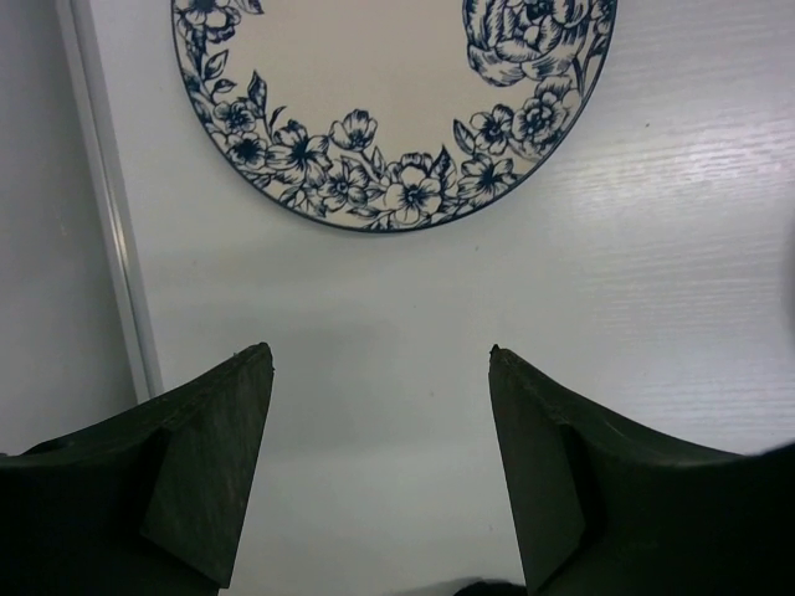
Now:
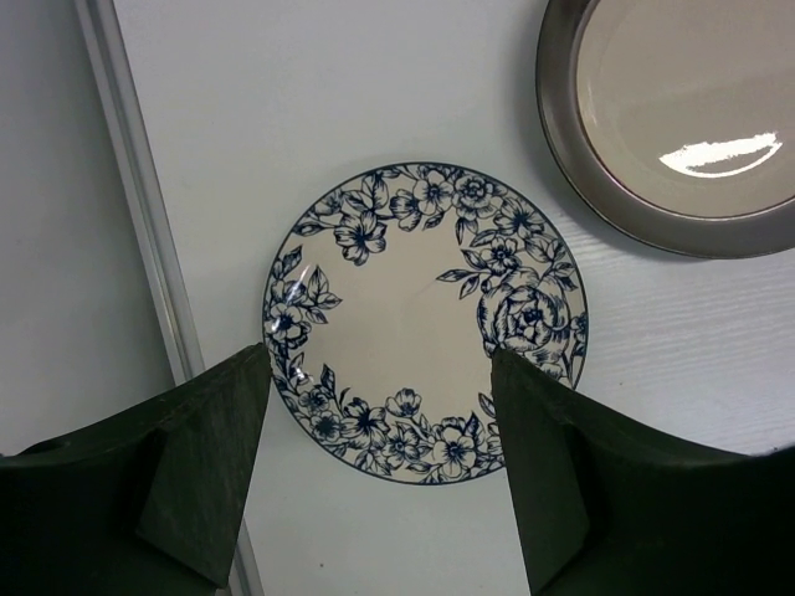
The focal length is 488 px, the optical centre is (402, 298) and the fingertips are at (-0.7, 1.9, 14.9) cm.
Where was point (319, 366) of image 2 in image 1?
[248, 73]
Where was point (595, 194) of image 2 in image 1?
out of view
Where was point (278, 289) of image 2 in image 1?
out of view
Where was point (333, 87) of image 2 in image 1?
out of view
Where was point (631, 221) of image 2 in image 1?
out of view
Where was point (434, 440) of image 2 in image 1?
[388, 182]
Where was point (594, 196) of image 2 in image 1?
out of view
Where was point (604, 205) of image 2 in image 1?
out of view
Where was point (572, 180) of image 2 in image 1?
out of view
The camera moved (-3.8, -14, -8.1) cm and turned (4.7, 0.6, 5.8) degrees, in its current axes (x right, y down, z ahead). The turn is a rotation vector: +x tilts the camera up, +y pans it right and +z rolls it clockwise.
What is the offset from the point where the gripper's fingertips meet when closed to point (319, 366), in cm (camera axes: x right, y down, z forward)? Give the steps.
In image 1: (248, 73)
Lens distortion: small
Corrected for the turn = (248, 73) rotated by (-4.7, -0.6, -5.8) degrees = (228, 135)
Parallax in y = 135 − 366 = -231 px
Pixels from centre = 135 − 298 = -163 px
Depth = (focal length × move down − pixels from centre × move ahead) ÷ parallax = (488 × (-14) − (-163) × (-8.1)) ÷ (-231) = (-6832 − 1320.3) ÷ (-231) = -8152.3 ÷ (-231) = 35.3 cm
Right of the camera = (x − centre x) × depth ÷ focal length = (319 − 402) × 35.3 ÷ 488 = -6.0 cm
Down from the camera = (y − centre y) × depth ÷ focal length = (366 − 298) × 35.3 ÷ 488 = 4.9 cm
Offset = (right, down, depth) − fingertips = (-6.0, 4.9, 35.3) − (-0.7, 1.9, 14.9) = (-5.3, 3.0, 20.4) cm
Between the fingers? no
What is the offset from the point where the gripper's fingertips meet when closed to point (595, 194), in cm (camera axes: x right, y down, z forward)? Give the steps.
In image 1: out of view, so can't triangulate
Depth by eye ≈ 30.2 cm
Right of the camera = (x − centre x) × depth ÷ focal length = (595 − 402) × 30.2 ÷ 488 = 11.9 cm
Down from the camera = (y − centre y) × depth ÷ focal length = (194 − 298) × 30.2 ÷ 488 = -6.4 cm
Offset = (right, down, depth) − fingertips = (11.9, -6.4, 30.2) − (-0.7, 1.9, 14.9) = (12.6, -8.3, 15.3) cm
Between the fingers? no
